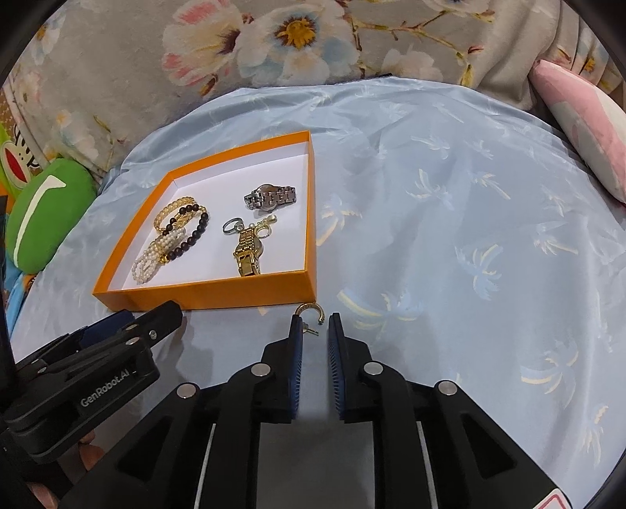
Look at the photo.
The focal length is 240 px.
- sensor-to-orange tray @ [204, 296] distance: 0.143 metres
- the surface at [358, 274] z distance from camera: 0.153 metres
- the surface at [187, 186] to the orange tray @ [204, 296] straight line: 0.225 metres
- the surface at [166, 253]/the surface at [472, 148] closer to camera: The surface at [166, 253]
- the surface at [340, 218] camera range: 0.190 metres
